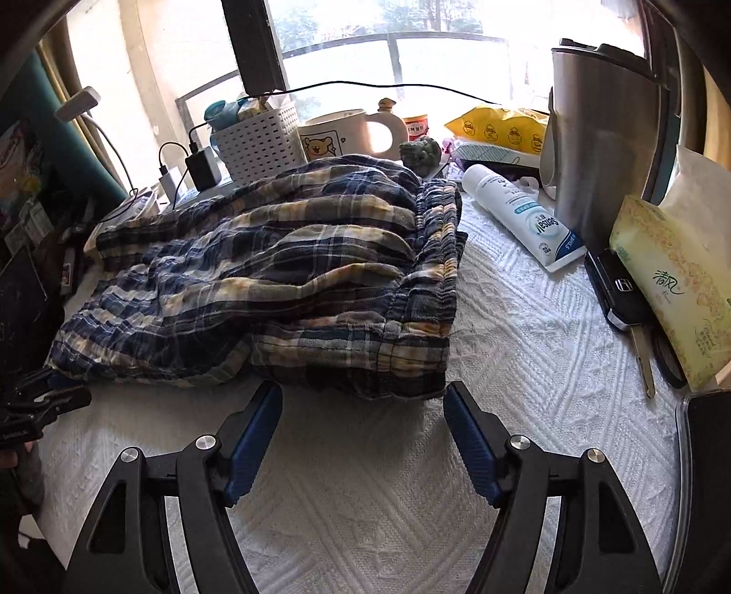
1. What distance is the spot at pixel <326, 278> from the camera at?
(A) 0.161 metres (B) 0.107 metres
(B) 0.107 metres
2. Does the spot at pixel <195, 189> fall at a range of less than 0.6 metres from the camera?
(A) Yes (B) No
(A) Yes
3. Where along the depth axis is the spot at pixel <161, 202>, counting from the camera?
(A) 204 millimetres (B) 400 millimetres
(B) 400 millimetres
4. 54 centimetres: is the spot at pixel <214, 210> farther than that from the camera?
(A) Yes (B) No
(B) No
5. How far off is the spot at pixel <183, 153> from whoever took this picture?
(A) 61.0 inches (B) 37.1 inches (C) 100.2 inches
(A) 61.0 inches
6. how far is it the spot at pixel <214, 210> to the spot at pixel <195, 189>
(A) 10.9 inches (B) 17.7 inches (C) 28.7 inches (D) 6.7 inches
(A) 10.9 inches
